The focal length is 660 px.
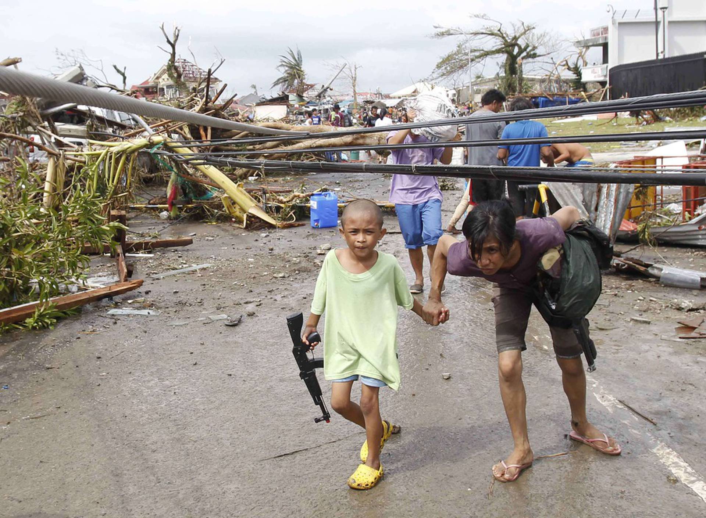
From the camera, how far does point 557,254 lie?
3086 mm

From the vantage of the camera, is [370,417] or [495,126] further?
[495,126]

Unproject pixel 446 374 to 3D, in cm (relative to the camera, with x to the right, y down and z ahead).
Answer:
(65, 81, 461)

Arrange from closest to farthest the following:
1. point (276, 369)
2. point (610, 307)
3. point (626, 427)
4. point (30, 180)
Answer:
1. point (626, 427)
2. point (276, 369)
3. point (610, 307)
4. point (30, 180)

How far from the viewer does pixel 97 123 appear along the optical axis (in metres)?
14.8

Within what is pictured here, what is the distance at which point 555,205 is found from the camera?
23.8 ft

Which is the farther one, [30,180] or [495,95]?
[30,180]

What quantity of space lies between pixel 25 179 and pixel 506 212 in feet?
15.2

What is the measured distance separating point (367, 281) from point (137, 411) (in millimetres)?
1935

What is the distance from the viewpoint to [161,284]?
742 cm

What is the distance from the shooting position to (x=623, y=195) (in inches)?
287

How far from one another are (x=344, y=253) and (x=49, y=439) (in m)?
2.09

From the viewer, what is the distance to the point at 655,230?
7977 mm

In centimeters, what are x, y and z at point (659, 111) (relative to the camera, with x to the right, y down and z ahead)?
(1326, -640, 2852)

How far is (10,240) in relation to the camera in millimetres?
5656

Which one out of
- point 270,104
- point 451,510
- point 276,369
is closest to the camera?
point 451,510

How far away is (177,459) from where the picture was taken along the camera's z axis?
357cm

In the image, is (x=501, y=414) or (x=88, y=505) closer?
(x=88, y=505)

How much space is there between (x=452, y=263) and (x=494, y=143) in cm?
61

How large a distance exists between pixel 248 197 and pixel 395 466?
8.26 m

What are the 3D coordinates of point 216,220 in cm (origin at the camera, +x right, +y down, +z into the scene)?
(-240, -68, 1159)

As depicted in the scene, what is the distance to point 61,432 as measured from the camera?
3.93 m

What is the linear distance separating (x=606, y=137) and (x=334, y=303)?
1.50 m
